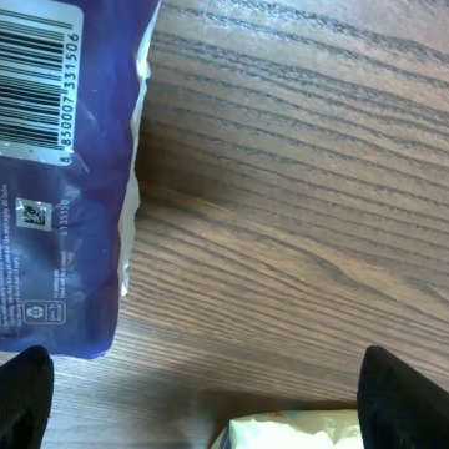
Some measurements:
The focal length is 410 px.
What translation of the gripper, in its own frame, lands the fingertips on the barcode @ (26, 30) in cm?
left by 3 centimeters, up by 7 centimeters, forward by 1 centimeter
